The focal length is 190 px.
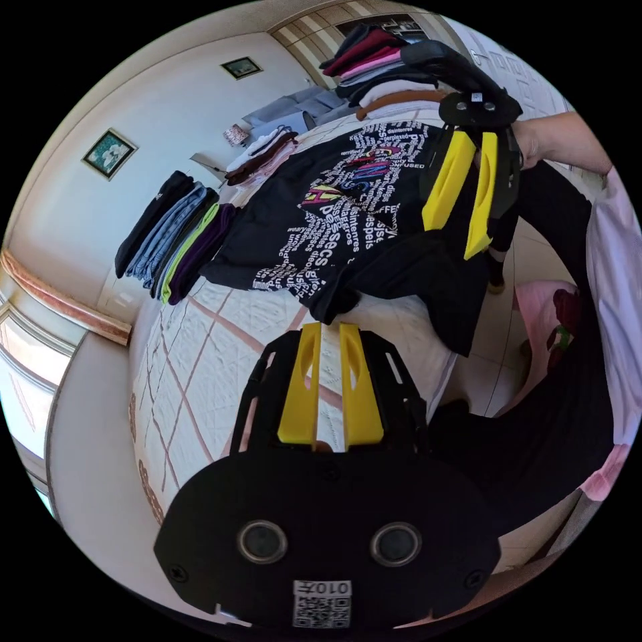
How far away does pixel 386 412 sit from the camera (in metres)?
0.069

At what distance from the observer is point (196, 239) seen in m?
0.543

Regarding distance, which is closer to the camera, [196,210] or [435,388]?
[435,388]

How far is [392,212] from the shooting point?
23.1 cm

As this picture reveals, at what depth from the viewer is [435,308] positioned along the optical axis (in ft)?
0.588

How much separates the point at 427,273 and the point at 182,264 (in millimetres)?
746

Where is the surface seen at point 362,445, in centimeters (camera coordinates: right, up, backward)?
(1.4, -4.3, -6.0)

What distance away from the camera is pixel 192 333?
1.424 feet

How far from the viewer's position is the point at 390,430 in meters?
0.062

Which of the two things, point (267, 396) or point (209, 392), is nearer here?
point (267, 396)

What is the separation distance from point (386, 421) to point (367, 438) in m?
0.011

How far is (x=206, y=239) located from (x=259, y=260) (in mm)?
405

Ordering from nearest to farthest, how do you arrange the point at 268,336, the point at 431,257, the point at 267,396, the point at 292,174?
the point at 267,396 → the point at 431,257 → the point at 268,336 → the point at 292,174

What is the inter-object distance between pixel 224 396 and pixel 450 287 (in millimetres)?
347

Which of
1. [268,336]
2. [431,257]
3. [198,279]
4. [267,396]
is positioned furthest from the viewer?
[198,279]

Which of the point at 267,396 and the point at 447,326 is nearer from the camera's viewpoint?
the point at 267,396

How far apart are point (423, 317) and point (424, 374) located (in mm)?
66

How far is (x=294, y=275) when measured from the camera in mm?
250

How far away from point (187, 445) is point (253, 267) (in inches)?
16.28

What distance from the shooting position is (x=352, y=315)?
21.8 centimetres

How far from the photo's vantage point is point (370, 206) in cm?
26.2

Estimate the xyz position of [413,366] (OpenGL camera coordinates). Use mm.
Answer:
(100, -44, -194)

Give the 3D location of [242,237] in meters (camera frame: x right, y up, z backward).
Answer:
(-0.227, 0.249, -0.453)
